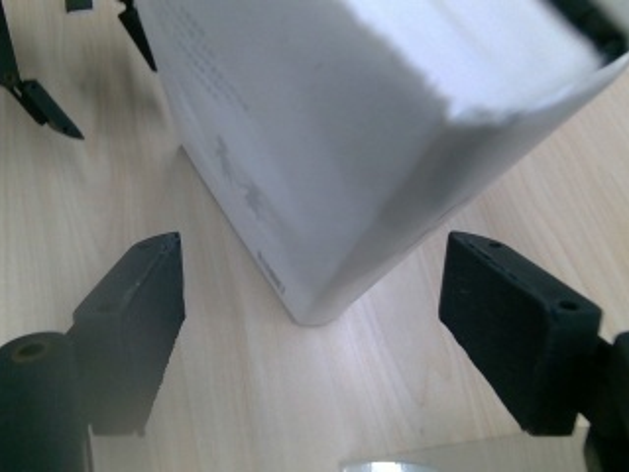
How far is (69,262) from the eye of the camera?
0.823 ft

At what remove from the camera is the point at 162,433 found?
0.227 meters

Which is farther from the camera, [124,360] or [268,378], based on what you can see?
[268,378]

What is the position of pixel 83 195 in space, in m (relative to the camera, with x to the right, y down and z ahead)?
(-0.152, -0.026, 0.267)

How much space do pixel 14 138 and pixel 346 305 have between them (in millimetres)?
249

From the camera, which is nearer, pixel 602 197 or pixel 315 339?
pixel 315 339

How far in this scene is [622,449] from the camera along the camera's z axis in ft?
0.215

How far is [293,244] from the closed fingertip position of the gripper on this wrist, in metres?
0.060

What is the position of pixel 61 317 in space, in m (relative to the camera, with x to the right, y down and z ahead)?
(-0.150, 0.048, 0.239)

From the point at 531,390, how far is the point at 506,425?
212 mm

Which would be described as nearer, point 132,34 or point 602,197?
point 132,34

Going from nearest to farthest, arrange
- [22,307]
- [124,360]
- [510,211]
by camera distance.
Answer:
[124,360], [22,307], [510,211]

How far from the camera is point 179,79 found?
19.0 centimetres

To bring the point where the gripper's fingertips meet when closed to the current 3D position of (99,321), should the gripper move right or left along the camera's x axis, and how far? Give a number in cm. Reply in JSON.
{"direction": "left", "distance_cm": 3.2}

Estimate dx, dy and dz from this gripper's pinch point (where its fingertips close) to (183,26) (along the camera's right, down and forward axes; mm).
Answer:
(-45, -82, 37)

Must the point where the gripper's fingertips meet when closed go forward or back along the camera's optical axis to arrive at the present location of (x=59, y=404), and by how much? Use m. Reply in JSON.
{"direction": "back", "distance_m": 0.061}

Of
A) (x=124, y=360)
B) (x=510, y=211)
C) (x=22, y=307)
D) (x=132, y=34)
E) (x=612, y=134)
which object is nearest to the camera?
(x=124, y=360)

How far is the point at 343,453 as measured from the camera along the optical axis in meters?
0.238

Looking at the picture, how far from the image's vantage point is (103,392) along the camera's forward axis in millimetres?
67

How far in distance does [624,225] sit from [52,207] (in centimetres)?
39.0

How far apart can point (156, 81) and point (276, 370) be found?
0.221m

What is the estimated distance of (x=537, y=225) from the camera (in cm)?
30.7

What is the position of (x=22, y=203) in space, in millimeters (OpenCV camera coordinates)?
(-189, -21, 259)

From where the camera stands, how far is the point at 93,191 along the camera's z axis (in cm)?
26.9

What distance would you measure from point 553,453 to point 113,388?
0.894 ft

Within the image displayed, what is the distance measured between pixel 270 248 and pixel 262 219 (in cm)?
1.9

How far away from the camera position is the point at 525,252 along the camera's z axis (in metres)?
0.299
